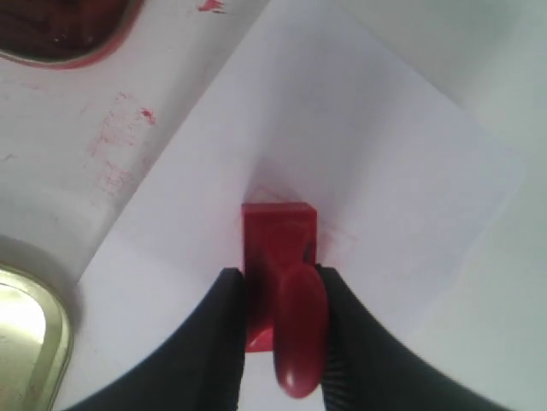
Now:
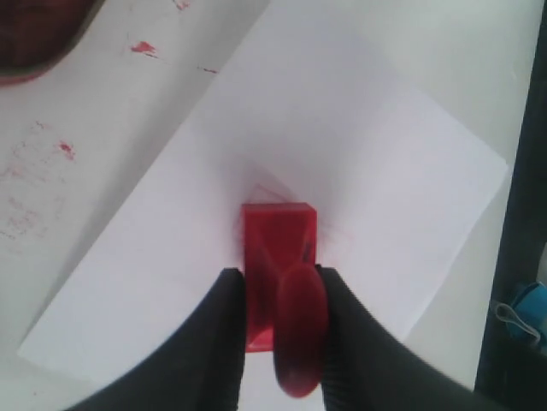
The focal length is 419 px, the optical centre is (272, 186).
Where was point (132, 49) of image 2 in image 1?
[199, 8]
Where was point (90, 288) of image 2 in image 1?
[177, 236]
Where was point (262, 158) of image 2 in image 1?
[346, 107]
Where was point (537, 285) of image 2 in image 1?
out of view
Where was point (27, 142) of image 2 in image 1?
[115, 112]
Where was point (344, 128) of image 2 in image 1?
[457, 60]
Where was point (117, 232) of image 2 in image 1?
[197, 188]
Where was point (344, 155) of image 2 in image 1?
[456, 94]
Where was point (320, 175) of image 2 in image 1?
[421, 121]
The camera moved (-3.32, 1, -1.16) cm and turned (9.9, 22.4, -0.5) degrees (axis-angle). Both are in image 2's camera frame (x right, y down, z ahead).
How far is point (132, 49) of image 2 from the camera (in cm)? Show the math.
Match in image 1: (199, 8)
Lens distortion: small
With the camera's turn undone = (199, 8) rotated by (-9.9, -22.4, 0.5) degrees = (20, 67)
Disparity in x = 20 − 132 = -112 px
Pixels from centre = 20 − 272 = -252 px
Depth = (focal length × move right − pixels from centre × move ahead) ÷ disparity = (419 × (-3.32) − (-252) × (-1.16)) ÷ (-112) = (-1391.08 − 292.32) ÷ (-112) = -1683.4 ÷ (-112) = 15.0 cm
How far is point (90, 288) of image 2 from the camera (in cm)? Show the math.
Match in image 1: (177, 236)
Lens distortion: small
With the camera's turn undone = (177, 236) rotated by (-9.9, -22.4, 0.5) degrees = (-34, 329)
Disparity in x = -34 − 90 = -124 px
Pixels from centre = -34 − 272 = -306 px
Depth = (focal length × move right − pixels from centre × move ahead) ÷ disparity = (419 × (-3.32) − (-306) × (-1.16)) ÷ (-124) = (-1391.08 − 354.96) ÷ (-124) = -1746.04 ÷ (-124) = 14.1 cm
